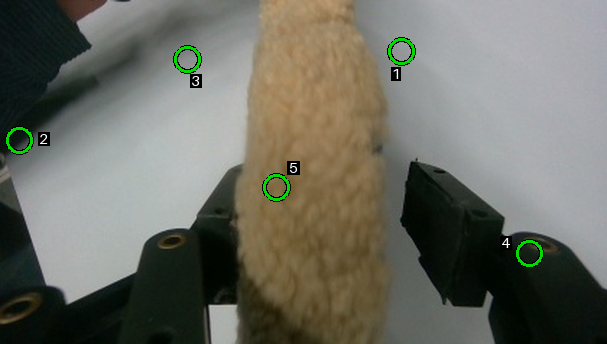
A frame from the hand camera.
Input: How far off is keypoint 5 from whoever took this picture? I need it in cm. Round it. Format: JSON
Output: {"value_cm": 7}
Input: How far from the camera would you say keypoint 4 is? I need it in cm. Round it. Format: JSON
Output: {"value_cm": 6}
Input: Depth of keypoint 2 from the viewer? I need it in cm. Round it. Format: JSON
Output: {"value_cm": 25}
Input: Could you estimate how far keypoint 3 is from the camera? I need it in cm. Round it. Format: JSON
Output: {"value_cm": 26}
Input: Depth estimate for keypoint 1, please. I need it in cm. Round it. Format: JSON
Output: {"value_cm": 23}
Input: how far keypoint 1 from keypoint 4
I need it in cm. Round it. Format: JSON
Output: {"value_cm": 20}
